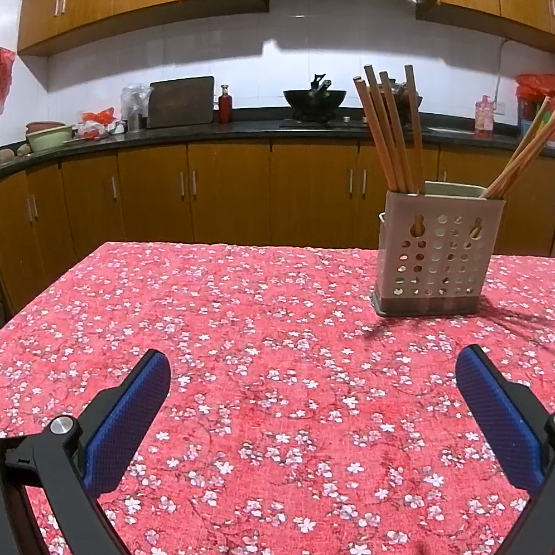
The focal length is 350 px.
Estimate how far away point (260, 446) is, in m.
0.218
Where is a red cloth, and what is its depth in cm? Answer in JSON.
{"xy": [313, 451], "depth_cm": 21.6}
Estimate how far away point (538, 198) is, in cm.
153.3
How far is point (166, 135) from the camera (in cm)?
143.9
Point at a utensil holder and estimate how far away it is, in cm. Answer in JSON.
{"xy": [437, 240], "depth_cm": 34.4}
